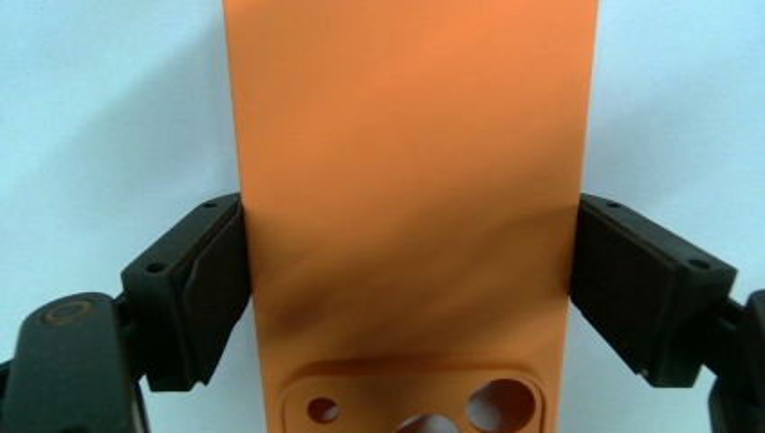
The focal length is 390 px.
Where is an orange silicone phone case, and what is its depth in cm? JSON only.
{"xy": [410, 101], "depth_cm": 7.5}
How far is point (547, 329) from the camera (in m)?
0.087
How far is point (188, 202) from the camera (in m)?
0.096
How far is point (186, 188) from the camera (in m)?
0.095
